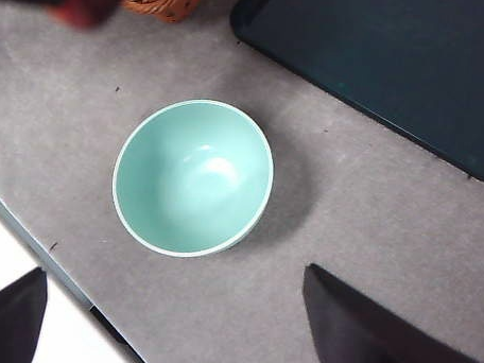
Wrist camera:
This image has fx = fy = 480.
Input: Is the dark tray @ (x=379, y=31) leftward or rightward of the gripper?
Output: right
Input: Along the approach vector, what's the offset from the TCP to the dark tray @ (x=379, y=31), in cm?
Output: 30.5 cm
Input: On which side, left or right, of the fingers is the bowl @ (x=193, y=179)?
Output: right
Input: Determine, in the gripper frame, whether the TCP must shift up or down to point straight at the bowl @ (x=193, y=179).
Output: down
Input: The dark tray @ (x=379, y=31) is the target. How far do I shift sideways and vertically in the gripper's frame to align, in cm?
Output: right: 16.8 cm and up: 3.2 cm
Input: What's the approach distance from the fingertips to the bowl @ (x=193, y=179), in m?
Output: 0.262 m
